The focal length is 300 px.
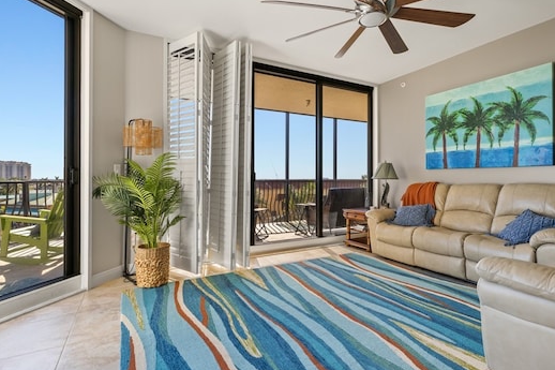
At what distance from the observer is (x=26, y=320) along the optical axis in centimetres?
252

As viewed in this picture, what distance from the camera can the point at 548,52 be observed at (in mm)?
3130

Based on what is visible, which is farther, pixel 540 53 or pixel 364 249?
pixel 364 249

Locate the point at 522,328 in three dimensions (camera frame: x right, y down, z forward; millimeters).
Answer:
(1193, 696, 1448)

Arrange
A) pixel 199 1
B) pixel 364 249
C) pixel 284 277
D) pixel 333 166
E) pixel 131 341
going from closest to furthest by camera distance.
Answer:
pixel 131 341, pixel 199 1, pixel 284 277, pixel 364 249, pixel 333 166

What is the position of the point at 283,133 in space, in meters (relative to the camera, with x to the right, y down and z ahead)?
(0.11, -0.93, 5.37)

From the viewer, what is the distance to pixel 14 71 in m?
2.66

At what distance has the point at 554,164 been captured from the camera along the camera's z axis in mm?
3129

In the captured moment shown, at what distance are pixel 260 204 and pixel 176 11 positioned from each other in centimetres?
340

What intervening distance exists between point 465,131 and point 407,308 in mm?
2637

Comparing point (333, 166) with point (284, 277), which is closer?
point (284, 277)

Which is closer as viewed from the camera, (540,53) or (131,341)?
(131,341)

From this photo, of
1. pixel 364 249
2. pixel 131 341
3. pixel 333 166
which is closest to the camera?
pixel 131 341

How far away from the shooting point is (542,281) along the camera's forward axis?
135cm

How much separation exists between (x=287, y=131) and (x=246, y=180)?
188 centimetres

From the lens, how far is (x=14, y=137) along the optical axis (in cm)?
265

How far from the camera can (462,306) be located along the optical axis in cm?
260

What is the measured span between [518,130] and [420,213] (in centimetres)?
148

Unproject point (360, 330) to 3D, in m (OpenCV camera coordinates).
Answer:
(0.61, 1.06, 2.24)

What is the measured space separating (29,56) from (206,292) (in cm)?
270

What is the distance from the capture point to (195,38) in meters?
3.46

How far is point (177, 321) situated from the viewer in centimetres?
244

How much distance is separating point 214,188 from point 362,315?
234cm
